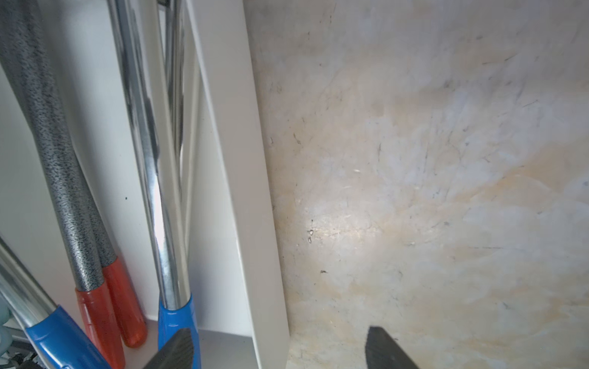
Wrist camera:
Estimate the camera's range to the surface at x=7, y=279. Answer in inches. -> 6.8 in.
How far does the surface at x=217, y=231 sit from the surface at x=61, y=70 in inches? -> 7.1 in.
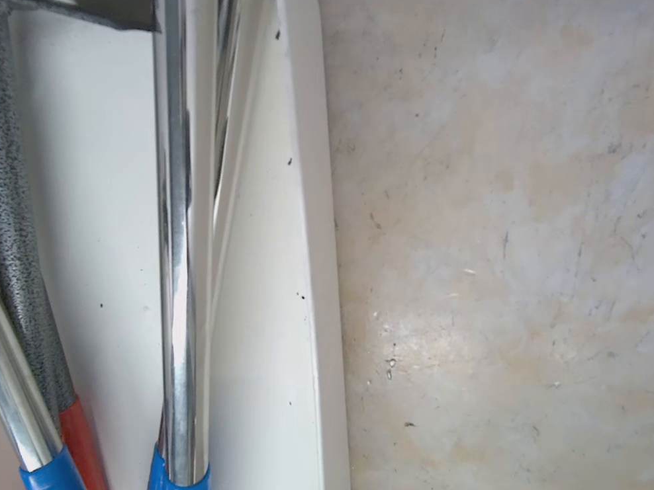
Estimate the camera's range to the surface at x=494, y=325. Answer in inches. -> 8.7 in.
How far does the surface at x=494, y=325 sit from the surface at x=1, y=252 in inches? -> 9.7 in.
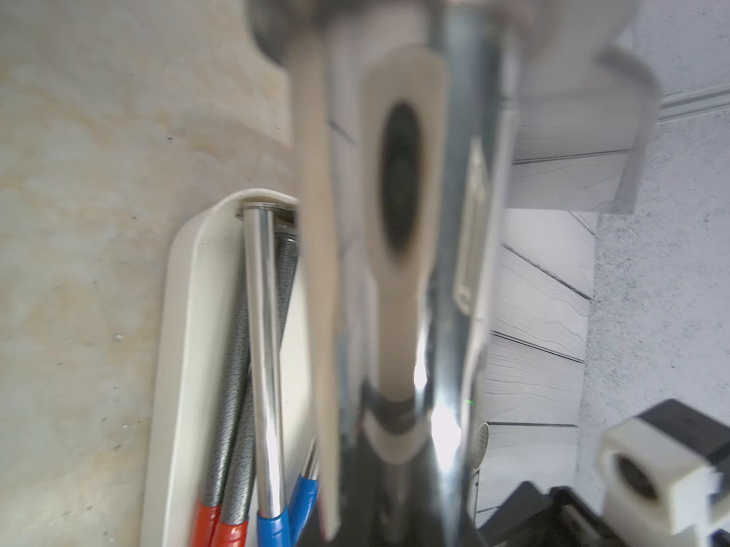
Estimate the camera's range to the surface at x=671, y=380. Answer in inches. -> 22.3 in.
How far does the surface at x=100, y=211 sit from the surface at x=154, y=290 in inches? -> 2.4 in.
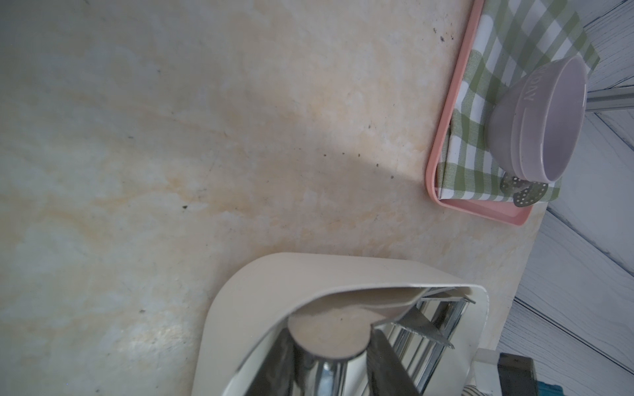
Estimate the camera's range to the surface at x=160, y=140. Answer in inches. -> 4.5 in.
How far does the surface at x=160, y=140 sit from the surface at x=287, y=141 in inches? -> 2.8 in.
